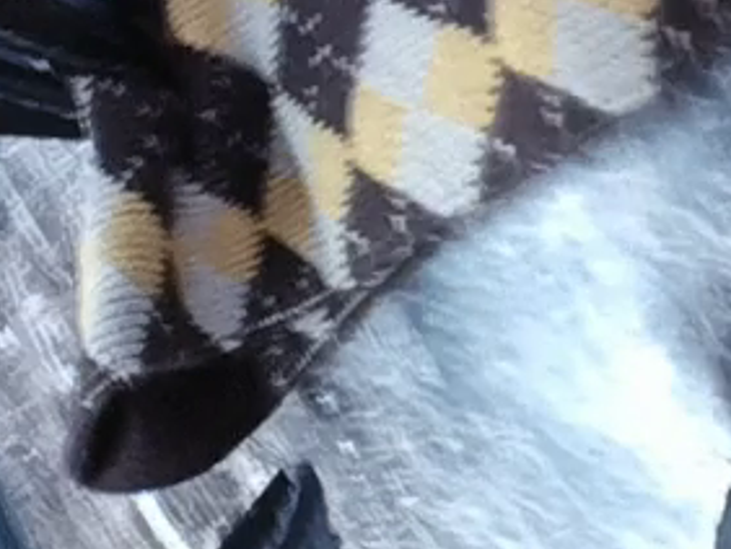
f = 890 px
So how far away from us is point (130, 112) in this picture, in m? 0.138
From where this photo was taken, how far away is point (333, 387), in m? 0.158
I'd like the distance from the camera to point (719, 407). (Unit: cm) 11.3
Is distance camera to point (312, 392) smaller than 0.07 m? no
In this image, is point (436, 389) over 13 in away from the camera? no
